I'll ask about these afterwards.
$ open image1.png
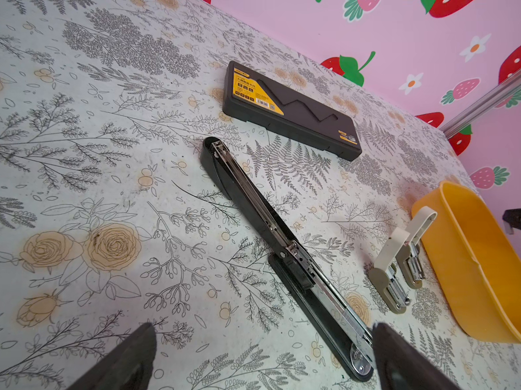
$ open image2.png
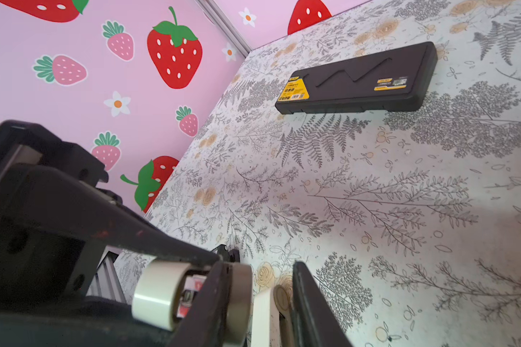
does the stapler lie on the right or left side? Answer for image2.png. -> left
